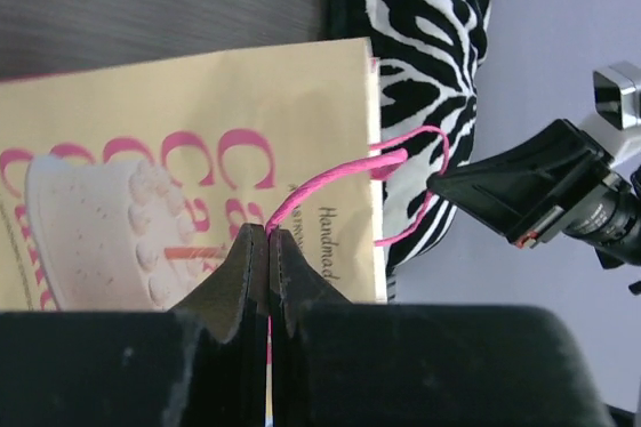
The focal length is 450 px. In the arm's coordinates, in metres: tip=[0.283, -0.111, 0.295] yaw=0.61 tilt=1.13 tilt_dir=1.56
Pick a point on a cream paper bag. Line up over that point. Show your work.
Cream paper bag: at (96, 190)
Where the gripper would land: (95, 206)
Gap right in the image ~ 0.000 m
Gap up in the image ~ 0.009 m
Image right, in the arm's axes = (cos(yaw), sin(yaw)) = (cos(0.61), sin(0.61)) = (0.820, 0.573)
Image up, in the arm's axes = (-sin(yaw), cos(yaw)) = (-0.573, 0.820)
Move = gap right * image right + gap up * image up = 0.000 * (0.820, 0.573) + 0.009 * (-0.573, 0.820) = (-0.005, 0.007) m
Goal = tip + move = (0.283, -0.111) + (-0.005, 0.007) = (0.278, -0.104) m
Length of the move = sqrt((-0.005)**2 + 0.007**2) = 0.009 m
Lined up before moving (within 0.02 m)? 0.009 < 0.02, so yes
